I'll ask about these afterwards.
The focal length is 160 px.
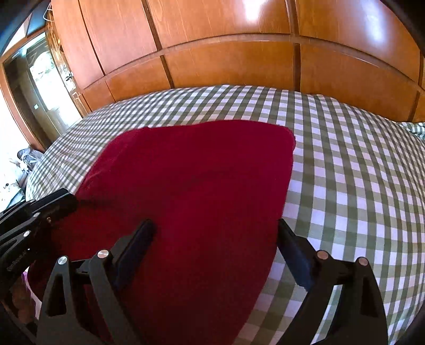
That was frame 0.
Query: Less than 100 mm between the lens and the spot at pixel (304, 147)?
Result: No.
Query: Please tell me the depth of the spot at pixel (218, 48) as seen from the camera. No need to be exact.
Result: About 337 mm.
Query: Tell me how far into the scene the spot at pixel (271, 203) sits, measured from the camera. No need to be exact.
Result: About 113 mm.
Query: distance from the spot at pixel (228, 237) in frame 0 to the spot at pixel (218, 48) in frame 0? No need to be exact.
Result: About 446 mm.
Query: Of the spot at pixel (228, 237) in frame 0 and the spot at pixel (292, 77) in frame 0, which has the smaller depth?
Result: The spot at pixel (228, 237) in frame 0.
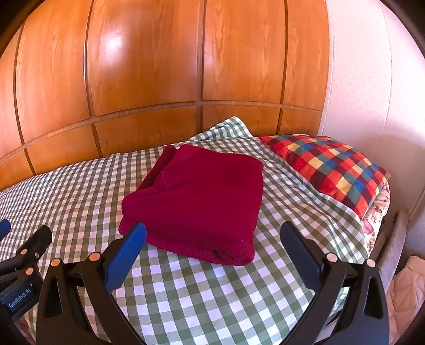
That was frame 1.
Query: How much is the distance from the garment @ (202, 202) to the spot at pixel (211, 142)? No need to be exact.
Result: About 410 mm.
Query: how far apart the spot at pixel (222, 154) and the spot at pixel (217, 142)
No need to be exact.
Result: About 251 mm.
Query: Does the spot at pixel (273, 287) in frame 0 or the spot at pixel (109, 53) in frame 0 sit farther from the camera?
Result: The spot at pixel (109, 53) in frame 0.
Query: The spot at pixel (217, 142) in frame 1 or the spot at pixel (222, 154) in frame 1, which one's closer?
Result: The spot at pixel (222, 154) in frame 1.
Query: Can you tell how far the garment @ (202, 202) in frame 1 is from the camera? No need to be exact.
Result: About 243 mm.
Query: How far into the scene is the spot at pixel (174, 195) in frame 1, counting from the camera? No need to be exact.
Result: About 250 mm.
